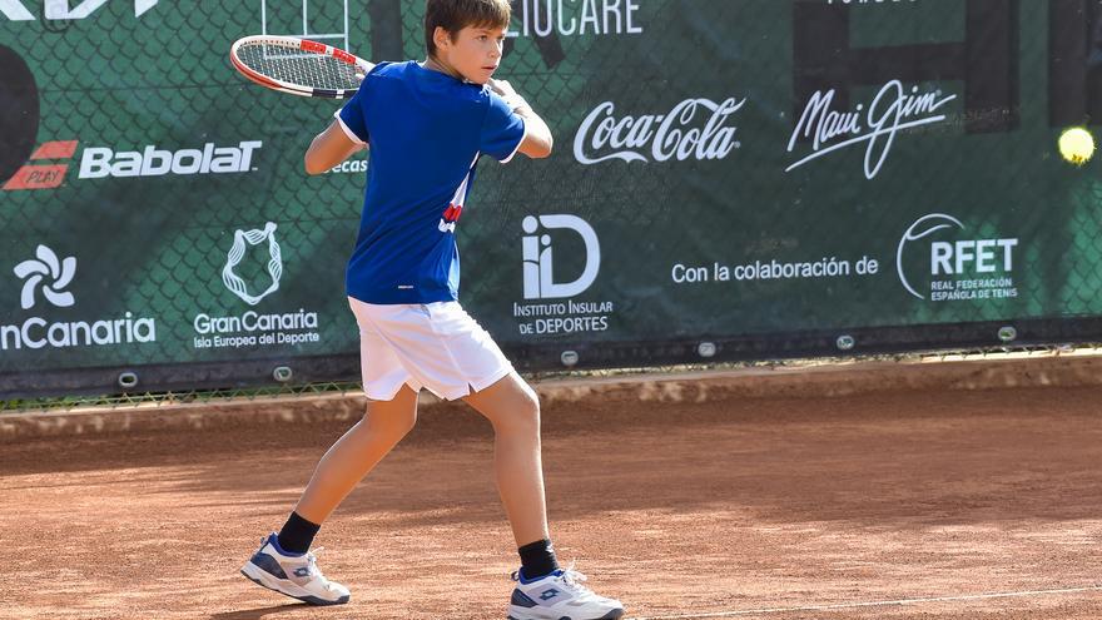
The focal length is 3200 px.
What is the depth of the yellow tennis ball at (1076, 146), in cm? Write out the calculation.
Opposite edges: (1078, 126), (1078, 165)
True span: about 17.8 cm
Apparent span = 165 - 126 = 39 px
Distance = focal length * true span / apparent span = 3200 * 17.8 / 39 = 1460.5 cm
